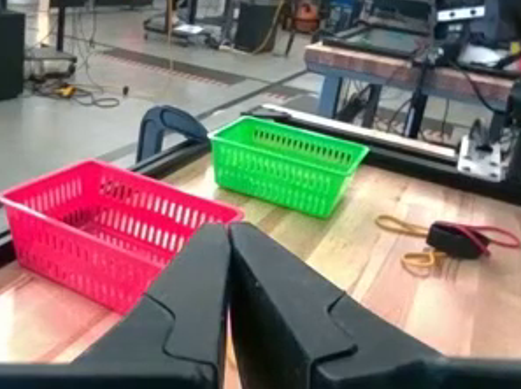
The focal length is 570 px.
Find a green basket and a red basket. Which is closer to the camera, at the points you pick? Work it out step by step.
Green basket: at (286, 165), depth ≈ 56.9 cm
Red basket: at (95, 205), depth ≈ 48.7 cm
Comparison: 48.7 < 56.9
Closer: red basket
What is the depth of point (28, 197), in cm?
43.4
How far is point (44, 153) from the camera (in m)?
3.00
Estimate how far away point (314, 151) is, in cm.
66.1
